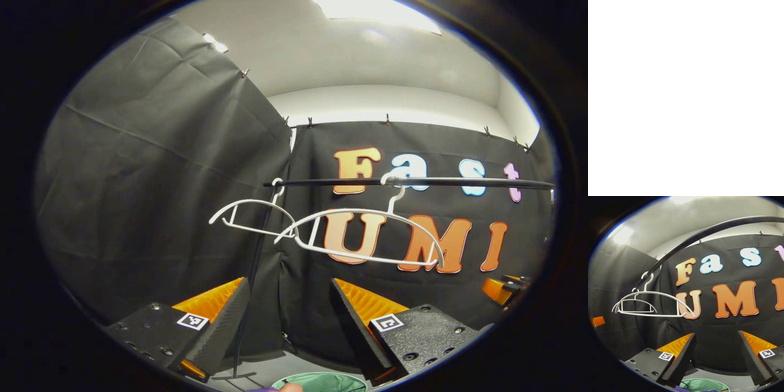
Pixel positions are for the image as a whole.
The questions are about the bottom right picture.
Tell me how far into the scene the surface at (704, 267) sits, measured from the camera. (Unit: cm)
86.9

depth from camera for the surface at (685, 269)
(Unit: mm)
1020

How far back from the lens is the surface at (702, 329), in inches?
30.4

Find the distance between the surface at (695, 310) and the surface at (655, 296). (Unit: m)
0.544

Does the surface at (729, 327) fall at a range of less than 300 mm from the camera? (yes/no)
No

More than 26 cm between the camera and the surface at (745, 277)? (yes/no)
Yes

